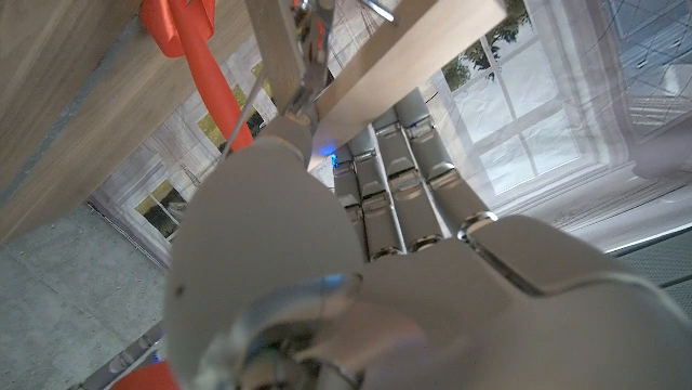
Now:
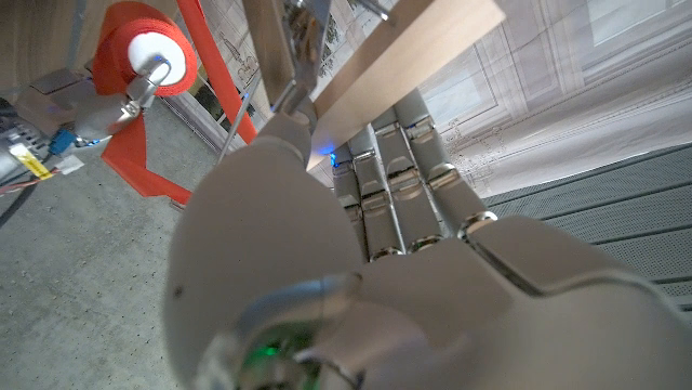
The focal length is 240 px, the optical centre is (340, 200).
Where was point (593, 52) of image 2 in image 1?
[496, 199]
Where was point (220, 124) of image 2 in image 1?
[169, 240]
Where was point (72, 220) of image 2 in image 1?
out of view
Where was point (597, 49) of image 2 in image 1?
[498, 197]
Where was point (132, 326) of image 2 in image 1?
out of view
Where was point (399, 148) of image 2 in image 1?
moved
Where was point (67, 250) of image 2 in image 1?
out of view
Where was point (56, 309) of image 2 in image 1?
out of view
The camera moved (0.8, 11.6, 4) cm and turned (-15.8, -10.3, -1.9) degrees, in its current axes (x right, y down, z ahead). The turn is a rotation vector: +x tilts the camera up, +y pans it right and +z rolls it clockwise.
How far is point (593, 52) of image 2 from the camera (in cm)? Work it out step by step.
Match in image 1: (496, 199)
Lens distortion: small, but non-square pixels can throw off triangulation
Estimated depth ≈ 45.5 cm
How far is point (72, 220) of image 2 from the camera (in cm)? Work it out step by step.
Match in image 1: out of view, so can't triangulate
Estimated depth ≈ 61.6 cm
